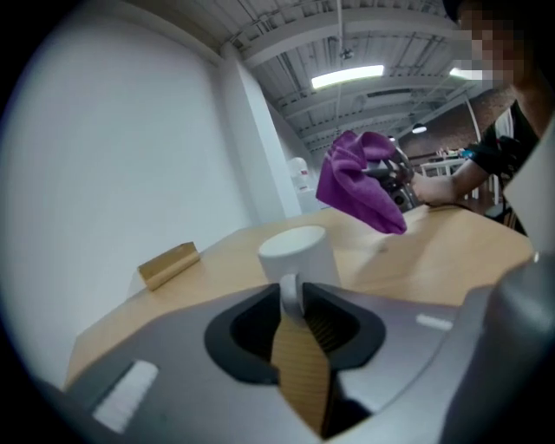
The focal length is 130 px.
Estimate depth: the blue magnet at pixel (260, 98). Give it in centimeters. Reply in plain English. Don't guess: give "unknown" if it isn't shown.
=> unknown
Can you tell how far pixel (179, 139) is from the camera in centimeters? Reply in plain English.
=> It's 54.5 centimetres away.
